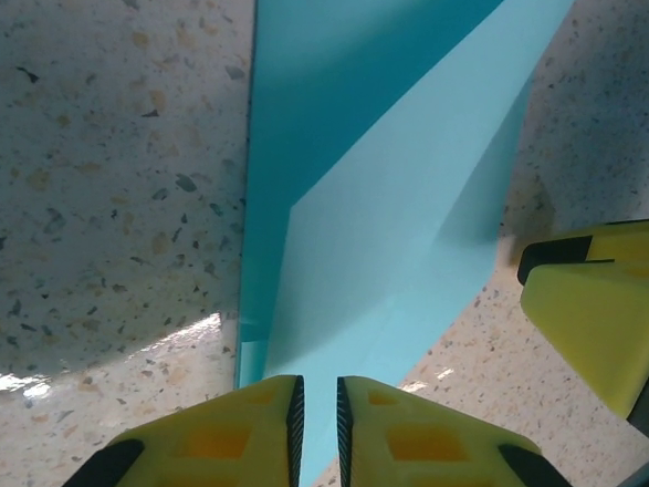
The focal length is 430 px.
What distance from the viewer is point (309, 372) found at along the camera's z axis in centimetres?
13.0

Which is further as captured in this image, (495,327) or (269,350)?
(495,327)

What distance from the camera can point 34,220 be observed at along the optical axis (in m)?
0.08

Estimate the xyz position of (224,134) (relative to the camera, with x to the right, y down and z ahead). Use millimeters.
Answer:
(-22, -25, 96)

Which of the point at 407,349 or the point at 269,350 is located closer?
the point at 269,350

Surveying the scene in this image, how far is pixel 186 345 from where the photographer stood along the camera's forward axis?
0.354ft

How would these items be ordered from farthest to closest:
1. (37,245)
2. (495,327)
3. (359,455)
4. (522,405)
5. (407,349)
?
1. (522,405)
2. (495,327)
3. (407,349)
4. (37,245)
5. (359,455)

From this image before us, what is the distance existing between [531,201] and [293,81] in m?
0.10

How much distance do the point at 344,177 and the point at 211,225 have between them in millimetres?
37

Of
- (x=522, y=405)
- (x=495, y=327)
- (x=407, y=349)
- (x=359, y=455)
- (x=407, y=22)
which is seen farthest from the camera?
(x=522, y=405)

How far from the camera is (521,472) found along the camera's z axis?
0.06 metres

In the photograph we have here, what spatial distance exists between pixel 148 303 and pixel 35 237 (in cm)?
2.8

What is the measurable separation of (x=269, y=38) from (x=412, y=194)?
0.196 feet

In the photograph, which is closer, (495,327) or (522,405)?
(495,327)

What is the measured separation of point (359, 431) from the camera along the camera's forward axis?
0.07 metres

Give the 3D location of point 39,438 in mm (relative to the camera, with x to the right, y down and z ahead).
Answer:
(-66, 45, 97)

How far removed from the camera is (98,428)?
10.3 cm

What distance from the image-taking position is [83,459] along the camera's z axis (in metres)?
0.10

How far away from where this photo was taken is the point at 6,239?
0.268 feet

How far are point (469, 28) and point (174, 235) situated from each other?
0.318 feet

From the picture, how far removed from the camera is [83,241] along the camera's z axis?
0.291 ft

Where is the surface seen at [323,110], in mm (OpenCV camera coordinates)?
(0, -33, 105)
